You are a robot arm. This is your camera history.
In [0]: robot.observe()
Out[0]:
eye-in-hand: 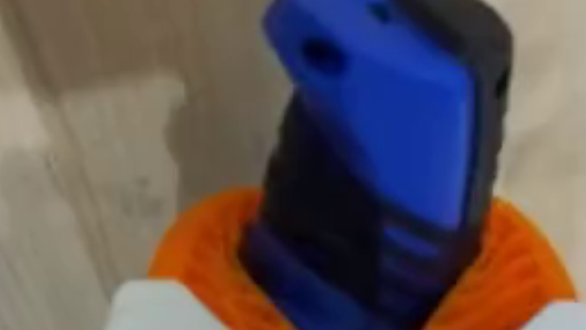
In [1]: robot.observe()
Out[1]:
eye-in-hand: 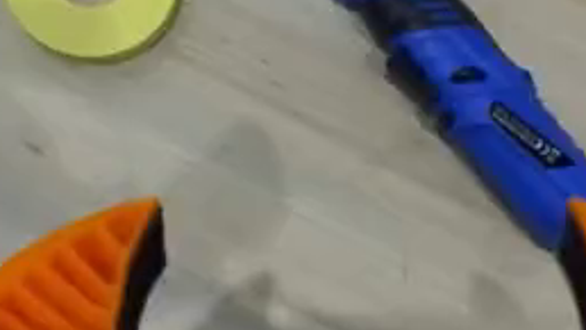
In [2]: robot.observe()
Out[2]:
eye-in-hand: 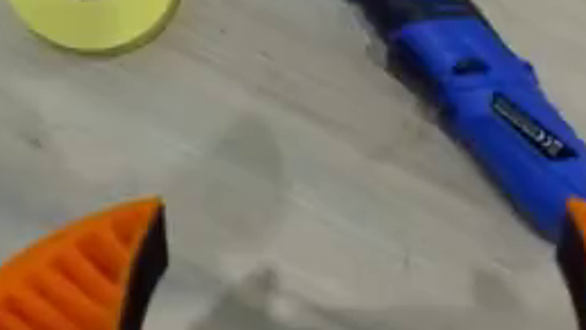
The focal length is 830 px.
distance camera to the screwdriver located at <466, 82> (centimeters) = 42
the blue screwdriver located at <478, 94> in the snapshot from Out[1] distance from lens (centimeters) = 42
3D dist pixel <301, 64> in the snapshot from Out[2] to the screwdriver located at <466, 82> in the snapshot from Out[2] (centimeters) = 9
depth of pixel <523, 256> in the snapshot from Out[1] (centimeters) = 45
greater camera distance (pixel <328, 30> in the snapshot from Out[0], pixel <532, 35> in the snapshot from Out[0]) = pixel <532, 35> in the snapshot from Out[0]
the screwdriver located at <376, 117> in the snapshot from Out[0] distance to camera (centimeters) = 14
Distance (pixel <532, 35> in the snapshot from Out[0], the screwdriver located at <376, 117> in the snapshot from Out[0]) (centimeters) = 15
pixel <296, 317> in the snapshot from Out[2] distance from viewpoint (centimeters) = 44
